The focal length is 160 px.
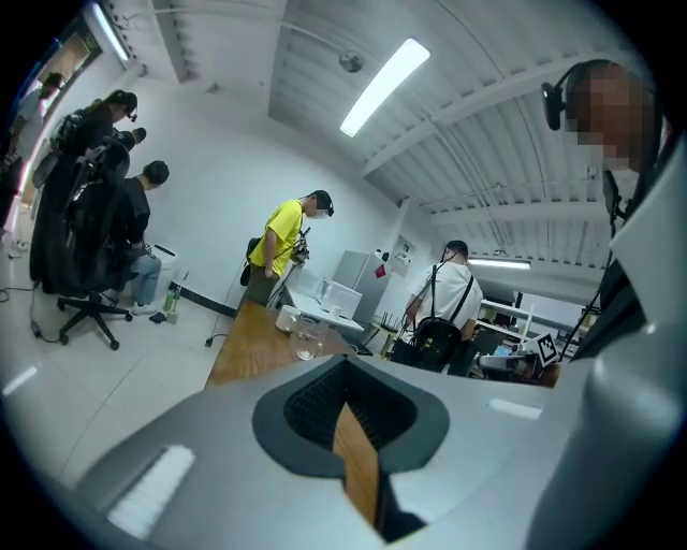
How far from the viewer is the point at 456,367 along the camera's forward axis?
146.2 cm

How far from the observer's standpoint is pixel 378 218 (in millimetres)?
2539

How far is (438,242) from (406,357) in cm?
295.6

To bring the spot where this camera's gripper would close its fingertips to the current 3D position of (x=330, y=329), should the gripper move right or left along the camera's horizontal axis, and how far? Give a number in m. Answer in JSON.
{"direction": "left", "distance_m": 0.090}

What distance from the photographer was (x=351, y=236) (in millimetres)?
2363

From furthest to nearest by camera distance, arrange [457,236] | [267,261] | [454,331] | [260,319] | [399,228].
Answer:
[457,236], [399,228], [267,261], [454,331], [260,319]

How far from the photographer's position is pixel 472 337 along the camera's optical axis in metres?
1.489

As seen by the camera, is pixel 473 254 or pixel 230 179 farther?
pixel 473 254

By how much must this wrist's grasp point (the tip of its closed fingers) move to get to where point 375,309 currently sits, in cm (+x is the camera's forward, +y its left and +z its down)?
(195.9, -41.6, 44.4)

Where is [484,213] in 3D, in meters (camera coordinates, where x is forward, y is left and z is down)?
(1.804, -2.036, -0.848)

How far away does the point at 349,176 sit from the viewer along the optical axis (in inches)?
88.47

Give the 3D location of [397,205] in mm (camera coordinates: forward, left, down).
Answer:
(2700, -983, -1196)

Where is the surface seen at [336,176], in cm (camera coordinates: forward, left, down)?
(216.1, 9.4, -139.8)

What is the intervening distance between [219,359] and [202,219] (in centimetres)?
199.8

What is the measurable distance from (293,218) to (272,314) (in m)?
0.726

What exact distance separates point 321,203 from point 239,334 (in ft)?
3.892

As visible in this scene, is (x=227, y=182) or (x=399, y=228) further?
(x=399, y=228)

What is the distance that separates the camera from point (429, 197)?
7.708ft

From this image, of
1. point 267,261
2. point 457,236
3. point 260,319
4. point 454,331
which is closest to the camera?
point 260,319

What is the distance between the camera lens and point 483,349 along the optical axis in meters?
1.930

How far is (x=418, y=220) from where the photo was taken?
2670mm

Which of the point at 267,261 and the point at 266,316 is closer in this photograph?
the point at 266,316

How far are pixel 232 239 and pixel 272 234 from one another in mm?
1051

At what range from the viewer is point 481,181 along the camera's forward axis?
149.2 centimetres

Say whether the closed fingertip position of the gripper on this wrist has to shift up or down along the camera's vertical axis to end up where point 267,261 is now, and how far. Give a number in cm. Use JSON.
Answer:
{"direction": "up", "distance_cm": 13.2}

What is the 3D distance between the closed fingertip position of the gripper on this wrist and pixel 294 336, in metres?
0.637

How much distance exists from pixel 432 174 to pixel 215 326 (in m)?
3.337
